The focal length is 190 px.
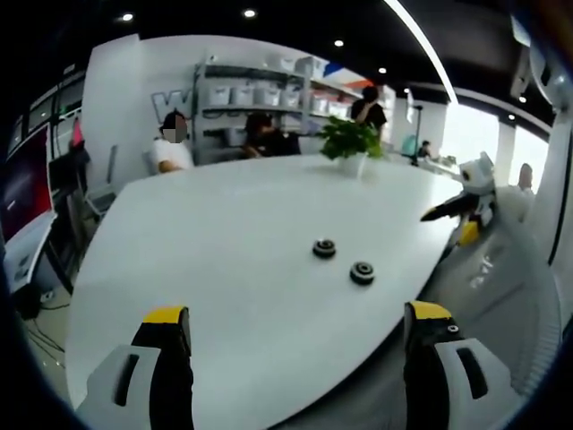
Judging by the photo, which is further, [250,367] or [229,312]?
[229,312]

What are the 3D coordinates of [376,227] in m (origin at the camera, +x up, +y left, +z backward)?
(-0.022, -0.213, -0.452)

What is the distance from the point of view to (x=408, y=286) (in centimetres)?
27.2

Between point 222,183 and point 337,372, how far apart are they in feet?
2.422

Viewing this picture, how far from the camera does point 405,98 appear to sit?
373.7cm

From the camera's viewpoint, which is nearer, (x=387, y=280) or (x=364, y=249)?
(x=387, y=280)

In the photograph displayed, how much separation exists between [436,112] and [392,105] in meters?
1.271

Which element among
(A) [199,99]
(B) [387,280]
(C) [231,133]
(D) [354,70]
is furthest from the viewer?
(D) [354,70]

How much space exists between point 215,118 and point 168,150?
1.437 m

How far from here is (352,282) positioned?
28.6 cm

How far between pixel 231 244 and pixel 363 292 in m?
0.260

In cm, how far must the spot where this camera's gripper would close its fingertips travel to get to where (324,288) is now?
17.2

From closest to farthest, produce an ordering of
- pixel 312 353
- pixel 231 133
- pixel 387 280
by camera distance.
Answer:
1. pixel 312 353
2. pixel 387 280
3. pixel 231 133

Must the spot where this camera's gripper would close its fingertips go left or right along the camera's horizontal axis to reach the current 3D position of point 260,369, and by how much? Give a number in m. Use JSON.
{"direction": "left", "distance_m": 0.039}

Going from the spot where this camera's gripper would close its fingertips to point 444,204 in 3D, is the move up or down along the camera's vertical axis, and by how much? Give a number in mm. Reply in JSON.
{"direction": "up", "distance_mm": 89}

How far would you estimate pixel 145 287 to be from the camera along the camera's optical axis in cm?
23.3

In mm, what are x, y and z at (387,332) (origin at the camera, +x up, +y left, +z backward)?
(-152, -126, -198)

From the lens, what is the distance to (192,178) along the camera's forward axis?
798mm

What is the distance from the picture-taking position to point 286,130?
280.3 cm

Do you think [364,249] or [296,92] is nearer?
[364,249]

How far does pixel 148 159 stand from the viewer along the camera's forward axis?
1.032 metres

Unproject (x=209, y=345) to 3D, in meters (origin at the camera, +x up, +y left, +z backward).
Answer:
(-0.151, 0.101, -0.175)

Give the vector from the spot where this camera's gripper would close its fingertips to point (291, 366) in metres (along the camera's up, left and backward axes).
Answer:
(-0.104, 0.005, -0.048)

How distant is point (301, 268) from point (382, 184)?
705mm

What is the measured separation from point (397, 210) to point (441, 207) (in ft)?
0.865

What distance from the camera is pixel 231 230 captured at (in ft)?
1.351

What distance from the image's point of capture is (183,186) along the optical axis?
2.254 ft
